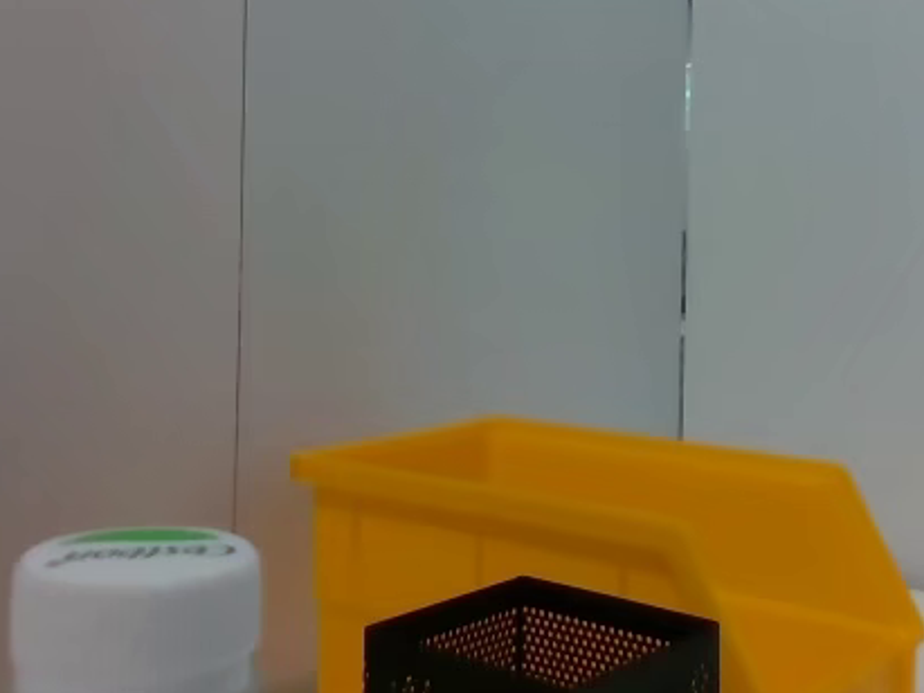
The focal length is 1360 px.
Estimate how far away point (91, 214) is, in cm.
53.5
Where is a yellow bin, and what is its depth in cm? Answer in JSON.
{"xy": [754, 541], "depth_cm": 57.7}
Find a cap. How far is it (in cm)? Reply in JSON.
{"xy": [133, 619], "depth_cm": 17.3}
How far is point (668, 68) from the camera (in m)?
0.897
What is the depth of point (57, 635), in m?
0.174
